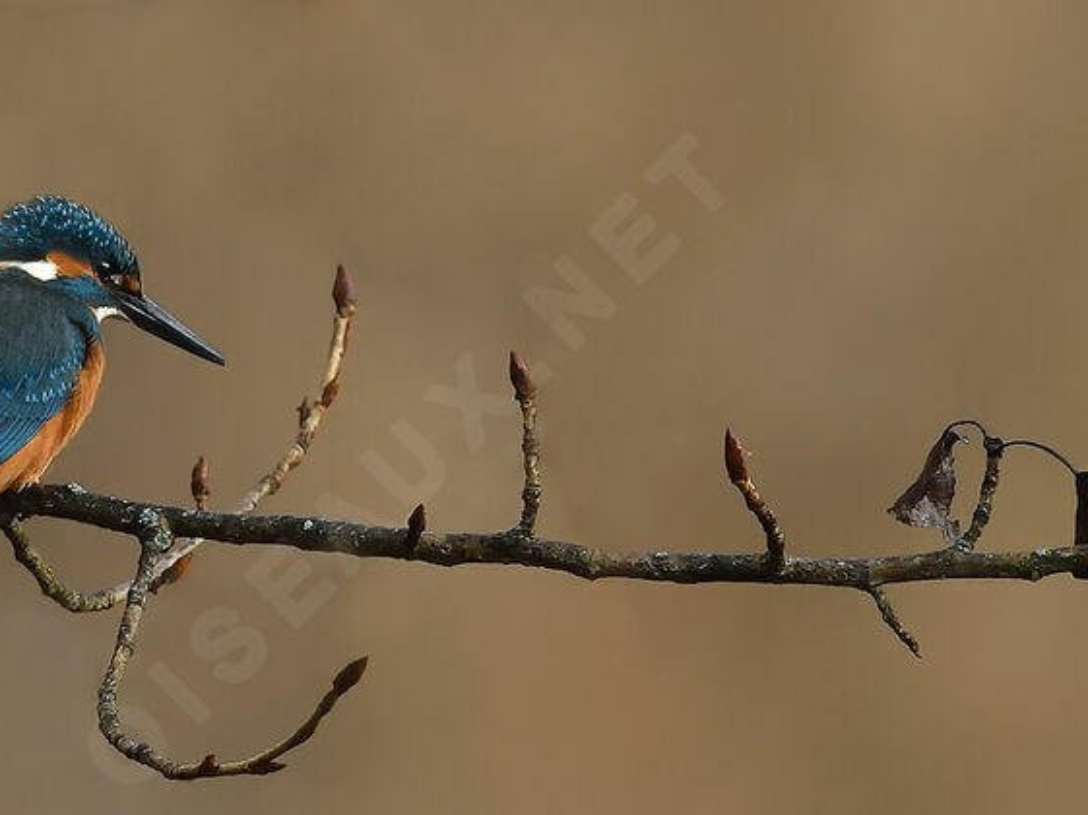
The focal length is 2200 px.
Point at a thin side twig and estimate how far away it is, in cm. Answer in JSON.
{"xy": [305, 416], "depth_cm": 65.5}
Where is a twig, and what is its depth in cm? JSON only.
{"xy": [198, 476], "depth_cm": 68.2}
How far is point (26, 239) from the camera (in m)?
0.791
